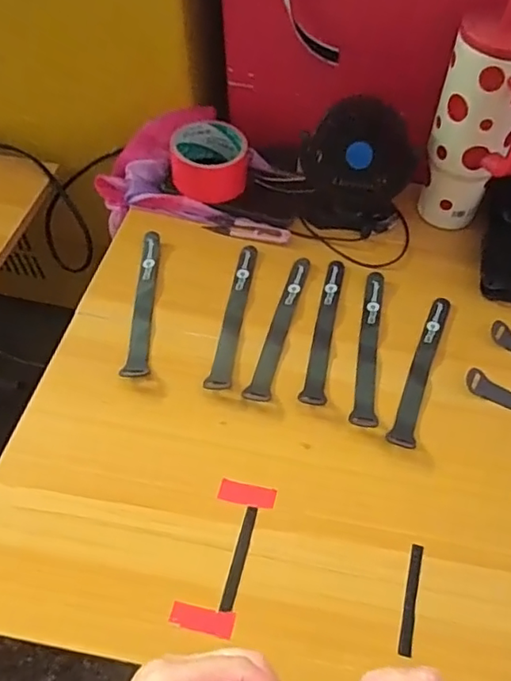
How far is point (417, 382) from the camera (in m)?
0.552
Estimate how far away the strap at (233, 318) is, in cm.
58.0
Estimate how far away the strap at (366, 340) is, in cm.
56.3
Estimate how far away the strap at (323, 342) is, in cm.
57.4
